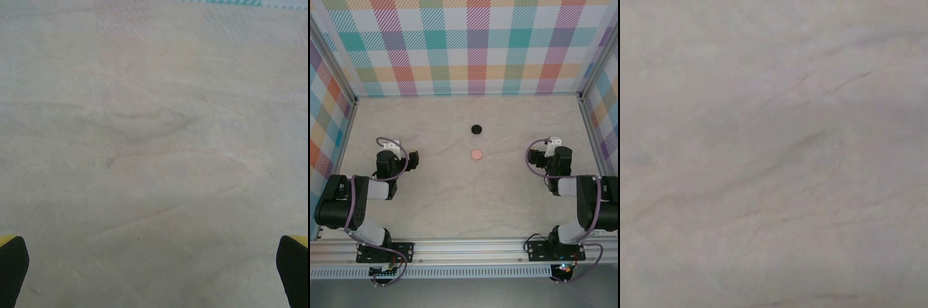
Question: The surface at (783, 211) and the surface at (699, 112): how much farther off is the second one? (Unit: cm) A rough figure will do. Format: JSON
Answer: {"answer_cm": 4}

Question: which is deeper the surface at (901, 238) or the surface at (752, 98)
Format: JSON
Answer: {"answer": "surface at (752, 98)"}

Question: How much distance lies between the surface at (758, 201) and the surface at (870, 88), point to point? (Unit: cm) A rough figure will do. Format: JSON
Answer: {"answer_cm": 7}

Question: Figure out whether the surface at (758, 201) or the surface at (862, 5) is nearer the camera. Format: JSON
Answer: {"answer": "surface at (758, 201)"}

